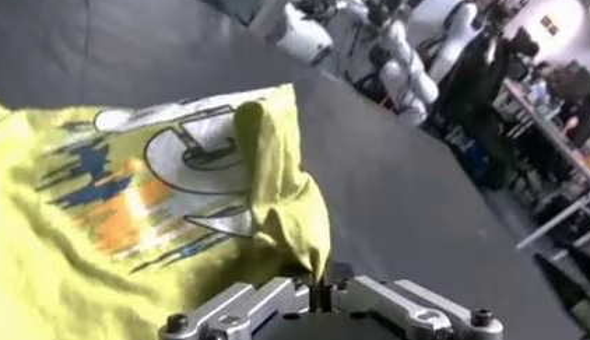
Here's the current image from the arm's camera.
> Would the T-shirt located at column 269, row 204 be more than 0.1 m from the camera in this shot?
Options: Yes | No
Yes
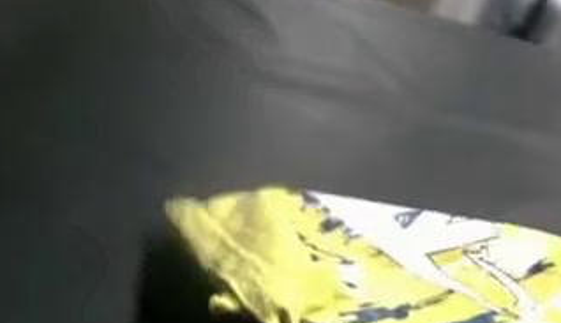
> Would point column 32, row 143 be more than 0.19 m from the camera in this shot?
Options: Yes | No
Yes
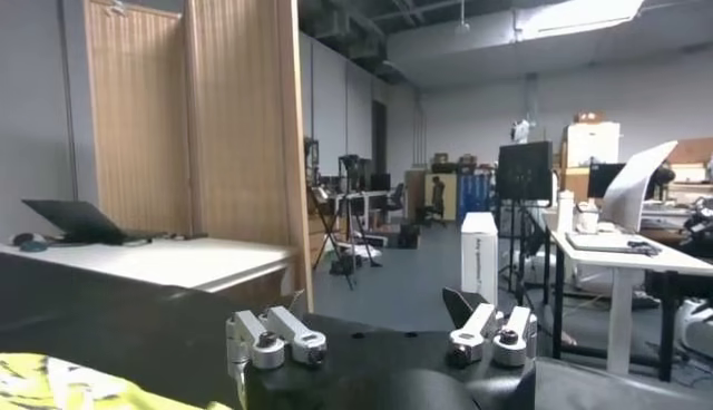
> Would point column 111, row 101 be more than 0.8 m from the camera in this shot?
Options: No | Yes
Yes
